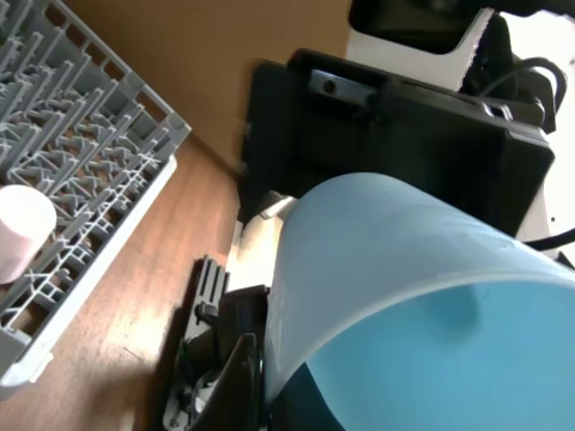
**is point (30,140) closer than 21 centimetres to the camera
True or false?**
False

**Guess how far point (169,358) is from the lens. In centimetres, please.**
About 51.7 centimetres from the camera.

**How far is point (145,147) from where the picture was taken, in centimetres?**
It's roughly 67.9 centimetres from the lens.

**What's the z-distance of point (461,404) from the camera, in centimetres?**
Somewhere near 12.0 centimetres.

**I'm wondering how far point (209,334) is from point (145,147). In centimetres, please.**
Around 36.4 centimetres.

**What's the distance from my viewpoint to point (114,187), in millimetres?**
I'd say 587 millimetres.

